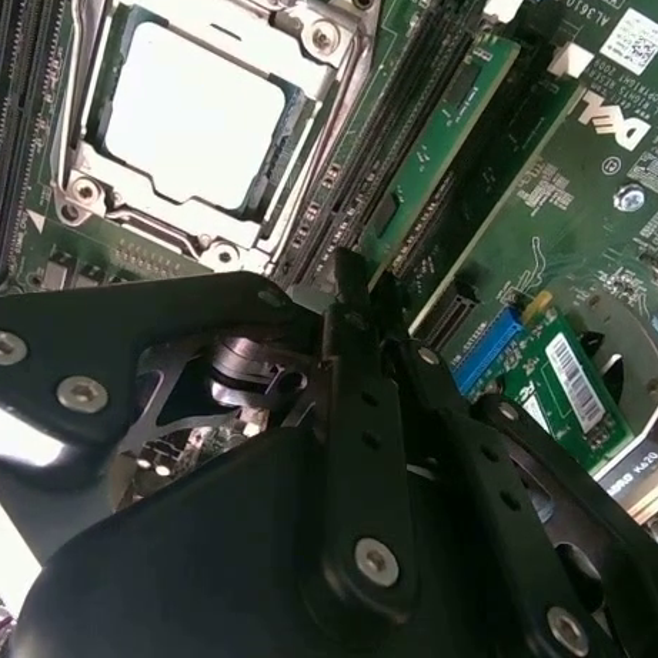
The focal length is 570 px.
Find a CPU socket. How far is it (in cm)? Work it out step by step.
Location: (221, 86)
Edges: (69, 100), (343, 128)
Apparent span = √((343 − 69)² + (128 − 100)²) = 275 px
Physical span ≈ 7.9 cm
Distance = focal length × physical span ÷ apparent span = 570 × 7.9 ÷ 275 = 16.4 cm
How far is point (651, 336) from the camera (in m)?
0.131
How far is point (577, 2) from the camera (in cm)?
14.0
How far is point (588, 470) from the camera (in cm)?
12.4
